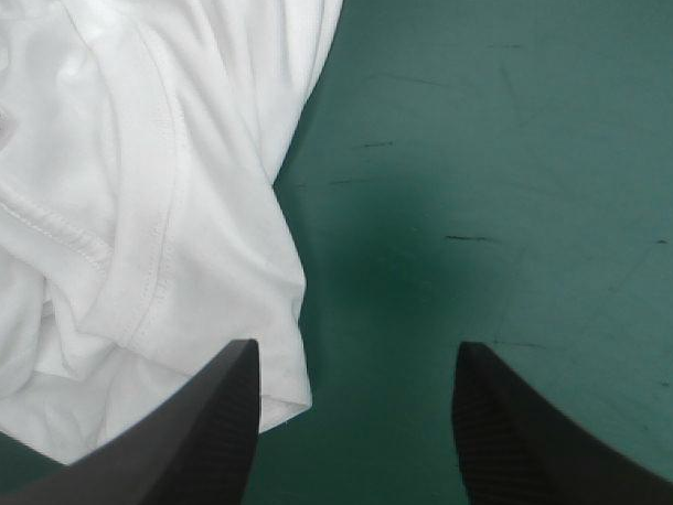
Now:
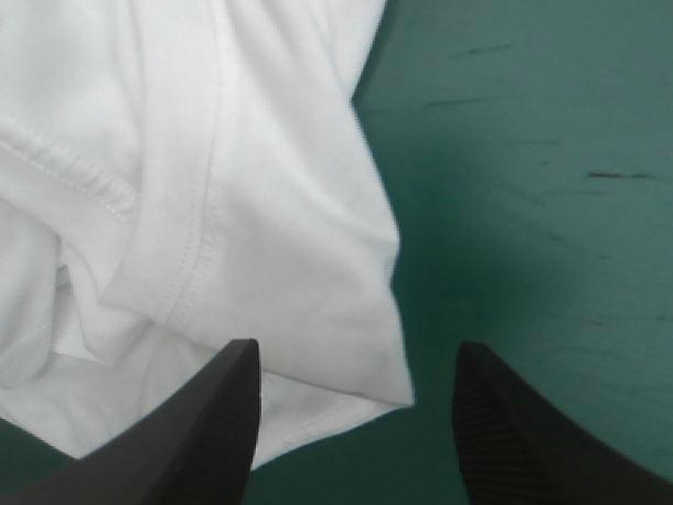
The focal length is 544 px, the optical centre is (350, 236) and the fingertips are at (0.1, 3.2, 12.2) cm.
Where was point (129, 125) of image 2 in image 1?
[107, 198]
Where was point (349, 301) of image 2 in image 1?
[265, 329]
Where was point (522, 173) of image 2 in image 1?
[398, 236]
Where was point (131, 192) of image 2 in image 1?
[106, 247]
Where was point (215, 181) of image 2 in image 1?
[169, 240]
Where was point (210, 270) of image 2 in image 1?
[162, 306]
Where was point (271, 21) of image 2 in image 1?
[215, 128]
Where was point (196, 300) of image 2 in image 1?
[151, 328]
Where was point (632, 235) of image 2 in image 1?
[475, 281]
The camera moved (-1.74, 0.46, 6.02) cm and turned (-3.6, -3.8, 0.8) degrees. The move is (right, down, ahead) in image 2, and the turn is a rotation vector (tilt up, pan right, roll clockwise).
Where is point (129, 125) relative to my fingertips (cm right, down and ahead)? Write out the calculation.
In image 1: (107, 198)
Lens distortion: small
Corrected for the turn = (107, 198) rotated by (3.6, 3.8, -0.8) degrees = (147, 168)
Parallax in y = 168 - 125 = 43 px
Pixels from centre = 168 - 236 = -68 px
Depth = (focal length * move down - pixels from centre * move ahead) / parallax = (544 * 0.46 - (-68) * 6.02) / 43 = (250.24 - (-409.36)) / 43 = 659.6 / 43 = 15.3 cm
Right of the camera = (x - centre x) * depth / focal length = (129 - 350) * 15.3 / 544 = -6.2 cm
Down from the camera = (y - centre y) * depth / focal length = (125 - 236) * 15.3 / 544 = -3.1 cm
From the fingertips = (right, down, depth) - fingertips = (-6.2, -3.1, 15.3) - (0.1, 3.2, 12.2) = (-6.3, -6.3, 3.1) cm
Between the fingers? no
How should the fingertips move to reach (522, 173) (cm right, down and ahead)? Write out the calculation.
In image 1: (398, 236)
Lens distortion: small
Corrected for the turn = (398, 236) rotated by (3.6, 3.8, -0.8) degrees = (435, 201)
Parallax in x = 435 - 522 = -87 px
Pixels from centre = 435 - 350 = 85 px
Depth = (focal length * move right - pixels from centre * move ahead) / parallax = (544 * (-1.74) - 85 * 6.02) / (-87) = (-946.56 - 511.7) / (-87) = -1458.26 / (-87) = 16.8 cm
Right of the camera = (x - centre x) * depth / focal length = (522 - 350) * 16.8 / 544 = 5.3 cm
Down from the camera = (y - centre y) * depth / focal length = (173 - 236) * 16.8 / 544 = -1.9 cm
From the fingertips = (right, down, depth) - fingertips = (5.3, -1.9, 16.8) - (0.1, 3.2, 12.2) = (5.2, -5.1, 4.6) cm
Between the fingers? no
